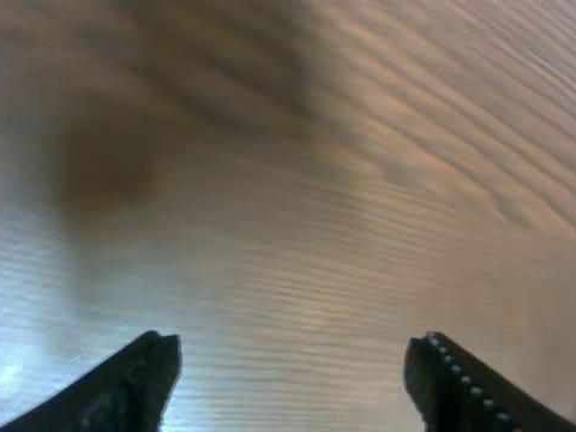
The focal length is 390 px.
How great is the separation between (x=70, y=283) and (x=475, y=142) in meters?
0.195

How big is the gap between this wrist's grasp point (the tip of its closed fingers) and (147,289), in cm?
7.1

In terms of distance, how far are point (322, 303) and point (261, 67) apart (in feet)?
0.335

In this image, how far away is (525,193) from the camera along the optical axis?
0.726ft

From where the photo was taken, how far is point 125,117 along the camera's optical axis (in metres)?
0.134

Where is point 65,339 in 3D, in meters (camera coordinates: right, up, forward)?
(-0.076, -0.042, 0.134)

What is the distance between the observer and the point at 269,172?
157 millimetres

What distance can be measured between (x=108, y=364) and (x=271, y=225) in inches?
3.67

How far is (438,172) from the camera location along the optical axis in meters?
0.193

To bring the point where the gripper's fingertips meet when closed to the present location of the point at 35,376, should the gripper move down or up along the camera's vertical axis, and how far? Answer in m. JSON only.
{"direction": "down", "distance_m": 0.020}

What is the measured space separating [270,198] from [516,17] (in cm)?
16.9

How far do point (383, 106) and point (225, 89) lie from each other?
7.3 cm

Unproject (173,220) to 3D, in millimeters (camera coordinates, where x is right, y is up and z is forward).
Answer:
(-42, -2, 144)

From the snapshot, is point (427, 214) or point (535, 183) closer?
point (427, 214)

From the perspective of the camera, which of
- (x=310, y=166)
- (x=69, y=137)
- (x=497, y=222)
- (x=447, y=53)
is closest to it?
(x=69, y=137)

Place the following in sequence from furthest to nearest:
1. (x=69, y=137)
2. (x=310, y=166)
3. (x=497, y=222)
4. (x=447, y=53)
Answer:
(x=497, y=222)
(x=447, y=53)
(x=310, y=166)
(x=69, y=137)

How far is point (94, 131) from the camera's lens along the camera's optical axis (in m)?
0.131

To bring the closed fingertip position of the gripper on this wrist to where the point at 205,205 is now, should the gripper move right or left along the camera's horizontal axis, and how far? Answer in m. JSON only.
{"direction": "left", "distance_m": 0.032}

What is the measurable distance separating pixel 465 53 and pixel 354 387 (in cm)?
17.3

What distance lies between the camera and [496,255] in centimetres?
21.7

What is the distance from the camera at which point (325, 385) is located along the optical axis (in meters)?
0.179

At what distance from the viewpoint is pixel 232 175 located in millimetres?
152

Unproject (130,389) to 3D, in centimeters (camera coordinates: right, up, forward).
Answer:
(-3.1, -3.4, 7.6)

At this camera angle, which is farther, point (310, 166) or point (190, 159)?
point (310, 166)

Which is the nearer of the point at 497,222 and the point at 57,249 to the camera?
the point at 57,249

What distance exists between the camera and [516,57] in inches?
8.15

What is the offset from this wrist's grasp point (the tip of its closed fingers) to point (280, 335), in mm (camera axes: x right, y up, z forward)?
(-4, -17, 72)
